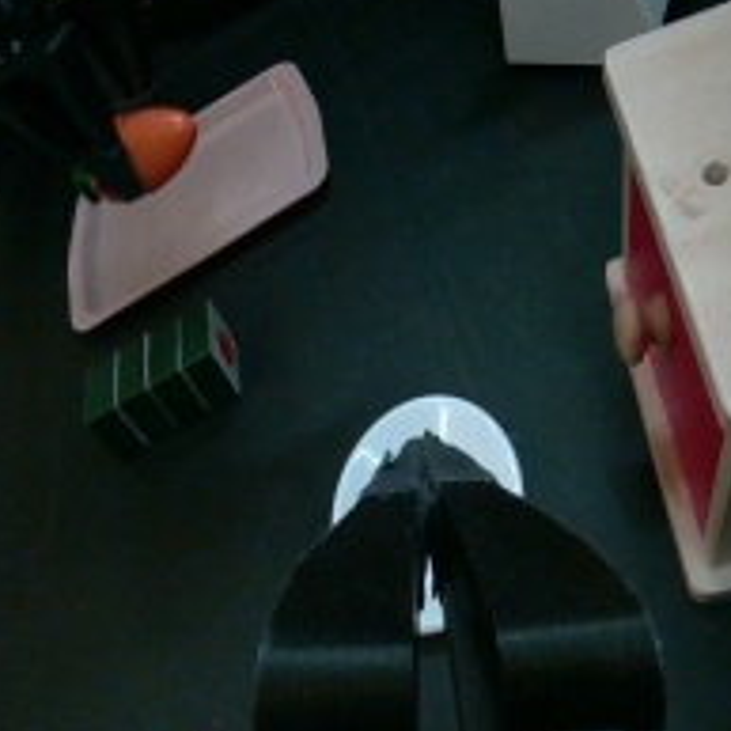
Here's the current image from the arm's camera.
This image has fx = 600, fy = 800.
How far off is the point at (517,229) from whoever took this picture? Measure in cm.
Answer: 34.6 cm
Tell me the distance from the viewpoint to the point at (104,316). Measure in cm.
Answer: 42.9 cm
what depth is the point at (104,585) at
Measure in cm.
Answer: 32.8 cm
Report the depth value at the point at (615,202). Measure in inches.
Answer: 13.0 in
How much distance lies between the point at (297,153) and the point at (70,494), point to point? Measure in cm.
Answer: 23.0 cm
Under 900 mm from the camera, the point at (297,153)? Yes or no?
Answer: yes
